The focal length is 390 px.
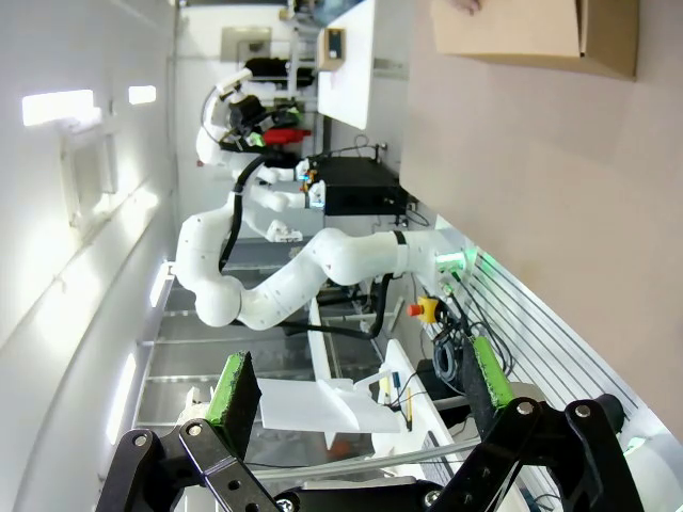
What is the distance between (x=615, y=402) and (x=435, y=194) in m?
0.594

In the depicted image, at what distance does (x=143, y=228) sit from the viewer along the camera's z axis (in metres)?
3.868

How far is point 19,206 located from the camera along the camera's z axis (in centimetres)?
179.5

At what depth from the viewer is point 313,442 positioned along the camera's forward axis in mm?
2629

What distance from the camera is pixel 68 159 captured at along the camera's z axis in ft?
7.872

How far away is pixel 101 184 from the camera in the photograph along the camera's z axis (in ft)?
9.714

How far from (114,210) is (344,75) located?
2.539m

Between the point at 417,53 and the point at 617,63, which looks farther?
the point at 417,53

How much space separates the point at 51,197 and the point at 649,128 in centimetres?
302.7

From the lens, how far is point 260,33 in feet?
16.618

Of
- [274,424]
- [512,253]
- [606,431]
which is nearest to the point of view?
[606,431]

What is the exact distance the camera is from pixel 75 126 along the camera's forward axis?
248.1 centimetres

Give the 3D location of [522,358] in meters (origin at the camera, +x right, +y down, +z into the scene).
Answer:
(0.411, 0.215, 0.795)

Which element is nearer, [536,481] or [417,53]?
[536,481]

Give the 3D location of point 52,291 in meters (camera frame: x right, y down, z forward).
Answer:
(-1.937, 0.188, 2.112)

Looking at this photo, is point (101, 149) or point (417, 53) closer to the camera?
point (417, 53)

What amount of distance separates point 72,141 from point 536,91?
317.4 centimetres

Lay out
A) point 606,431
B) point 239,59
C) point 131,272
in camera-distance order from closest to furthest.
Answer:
point 606,431 → point 131,272 → point 239,59

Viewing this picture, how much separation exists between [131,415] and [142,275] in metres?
1.544

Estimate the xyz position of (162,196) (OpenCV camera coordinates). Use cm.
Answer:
(-228.1, -86.1, 459.3)

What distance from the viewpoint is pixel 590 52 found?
11.70 inches

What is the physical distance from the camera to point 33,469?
150.2 centimetres

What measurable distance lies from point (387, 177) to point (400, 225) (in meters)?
0.443
